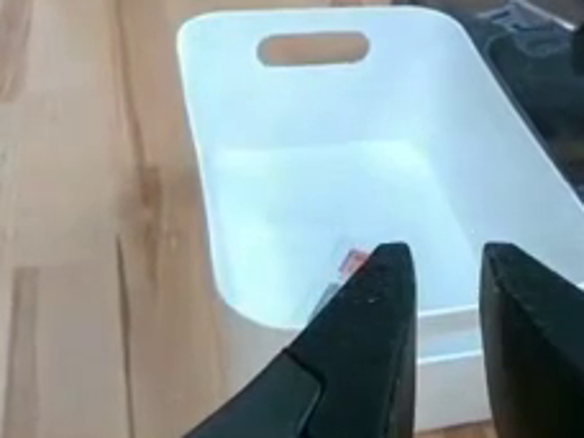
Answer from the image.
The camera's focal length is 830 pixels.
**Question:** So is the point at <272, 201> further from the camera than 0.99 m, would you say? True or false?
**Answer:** False

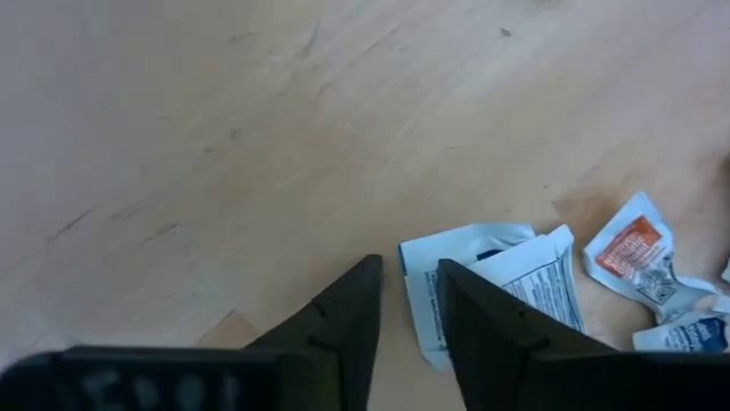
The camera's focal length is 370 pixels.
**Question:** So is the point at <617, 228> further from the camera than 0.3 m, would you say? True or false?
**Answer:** False

